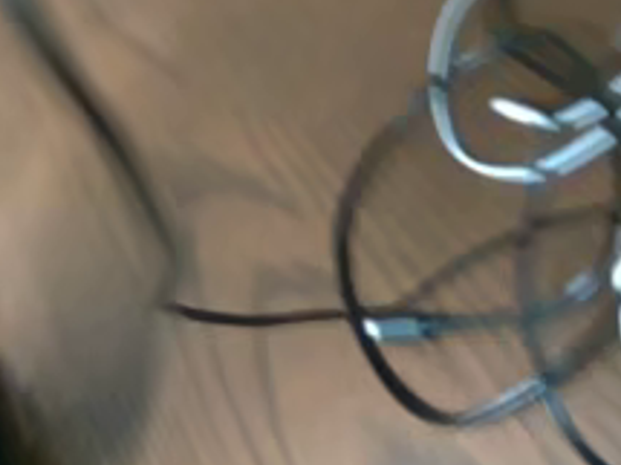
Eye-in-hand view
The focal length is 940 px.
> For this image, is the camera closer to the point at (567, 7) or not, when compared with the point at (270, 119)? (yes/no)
yes
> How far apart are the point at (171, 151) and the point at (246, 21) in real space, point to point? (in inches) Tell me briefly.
Around 3.2 inches.
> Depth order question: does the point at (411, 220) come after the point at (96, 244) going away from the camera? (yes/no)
no
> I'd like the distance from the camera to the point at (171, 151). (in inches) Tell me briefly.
It's roughly 19.8 inches from the lens.
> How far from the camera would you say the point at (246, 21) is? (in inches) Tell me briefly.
I'd say 20.0 inches.
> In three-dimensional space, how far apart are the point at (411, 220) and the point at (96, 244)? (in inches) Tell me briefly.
Straight line: 8.3 inches.
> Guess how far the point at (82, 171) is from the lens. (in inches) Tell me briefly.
About 21.9 inches.
